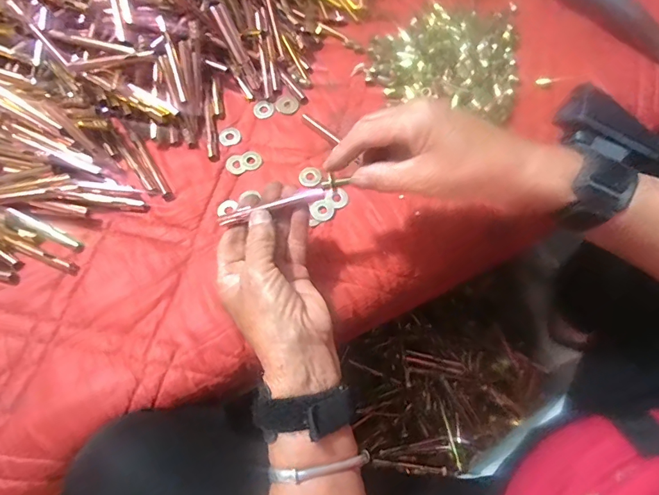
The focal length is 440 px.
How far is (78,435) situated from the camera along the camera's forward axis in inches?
13.78

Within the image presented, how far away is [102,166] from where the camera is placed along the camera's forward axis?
1.410 feet

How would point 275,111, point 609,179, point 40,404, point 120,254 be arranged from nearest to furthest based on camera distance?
point 609,179
point 40,404
point 120,254
point 275,111

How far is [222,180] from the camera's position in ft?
1.442

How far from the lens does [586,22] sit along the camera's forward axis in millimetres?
502

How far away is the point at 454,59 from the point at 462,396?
0.469 metres

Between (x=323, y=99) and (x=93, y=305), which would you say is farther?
(x=323, y=99)

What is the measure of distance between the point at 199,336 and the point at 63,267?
0.485 ft

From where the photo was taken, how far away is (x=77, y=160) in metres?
0.426

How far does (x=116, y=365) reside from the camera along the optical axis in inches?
14.55

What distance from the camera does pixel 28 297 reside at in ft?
1.288

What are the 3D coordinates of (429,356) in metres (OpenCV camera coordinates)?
(0.149, 0.164, 0.660)

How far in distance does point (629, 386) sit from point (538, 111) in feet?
0.969

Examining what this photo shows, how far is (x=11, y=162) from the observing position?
16.90 inches

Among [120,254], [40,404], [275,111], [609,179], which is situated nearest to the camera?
[609,179]

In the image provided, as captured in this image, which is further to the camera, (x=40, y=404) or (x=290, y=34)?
(x=290, y=34)

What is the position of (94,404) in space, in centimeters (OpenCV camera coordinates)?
(-19.1, 12.7, 35.8)

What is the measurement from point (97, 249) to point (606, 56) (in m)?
0.562

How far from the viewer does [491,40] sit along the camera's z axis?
18.70 inches

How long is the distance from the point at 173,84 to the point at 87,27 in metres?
0.109

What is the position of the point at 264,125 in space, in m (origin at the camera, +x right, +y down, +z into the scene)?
(-0.068, -0.127, 0.461)

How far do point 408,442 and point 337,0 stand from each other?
0.605m

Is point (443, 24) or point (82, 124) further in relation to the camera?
point (443, 24)
